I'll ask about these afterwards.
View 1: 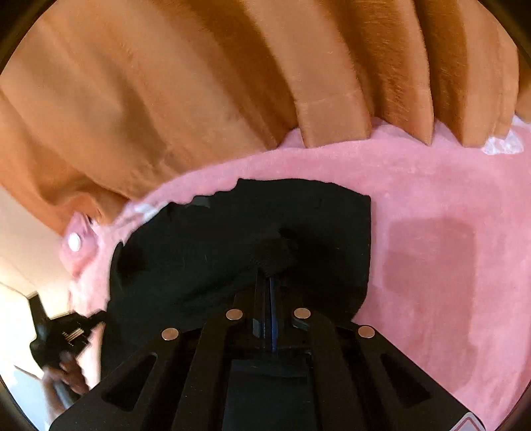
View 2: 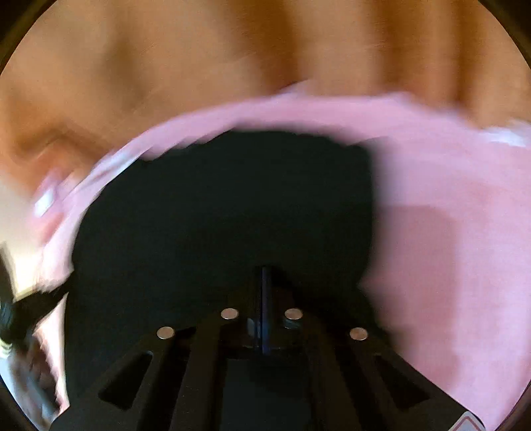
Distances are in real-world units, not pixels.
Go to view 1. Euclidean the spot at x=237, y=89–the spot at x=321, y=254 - 20.9 cm.
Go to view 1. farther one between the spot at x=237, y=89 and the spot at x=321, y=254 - The spot at x=237, y=89.
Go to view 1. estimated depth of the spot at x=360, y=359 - 5.5 cm.
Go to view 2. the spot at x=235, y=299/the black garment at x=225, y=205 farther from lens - The black garment at x=225, y=205.
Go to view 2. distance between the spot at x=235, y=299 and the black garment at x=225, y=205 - 8.4 cm.
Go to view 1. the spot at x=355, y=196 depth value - 18.4 cm.
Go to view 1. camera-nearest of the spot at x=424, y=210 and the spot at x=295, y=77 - The spot at x=424, y=210.
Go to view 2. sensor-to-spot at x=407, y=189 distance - 11.1 cm.
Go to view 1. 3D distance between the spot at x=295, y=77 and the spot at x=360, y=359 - 22.7 cm.
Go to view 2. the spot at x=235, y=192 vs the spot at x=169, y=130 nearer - The spot at x=235, y=192.
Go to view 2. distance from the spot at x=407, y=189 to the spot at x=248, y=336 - 12.7 cm.
